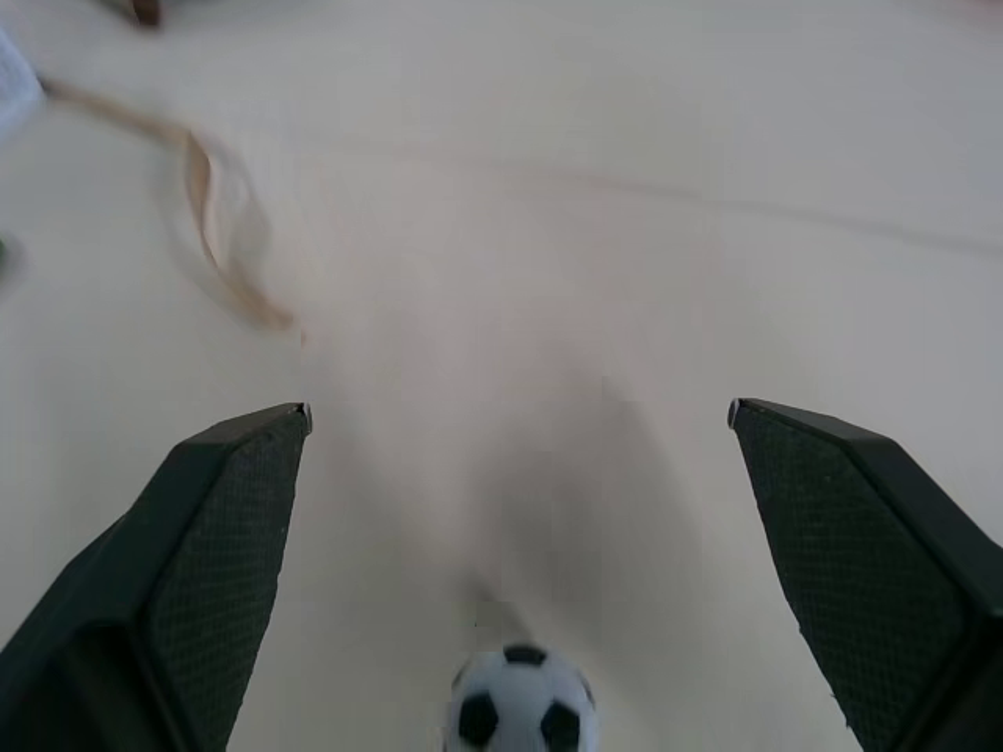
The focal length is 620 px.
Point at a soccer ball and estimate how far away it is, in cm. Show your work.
Pixel: (524, 699)
Edges: (450, 696), (593, 696)
Size in the image = 593 - 450 = 143 px
Physical size ≈ 2.1 cm
Distance = focal length · physical size / size in the image = 620 · 2.1 / 143 = 9.1 cm
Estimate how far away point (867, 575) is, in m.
0.068
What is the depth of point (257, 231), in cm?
18.3
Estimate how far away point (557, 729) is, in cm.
8.5
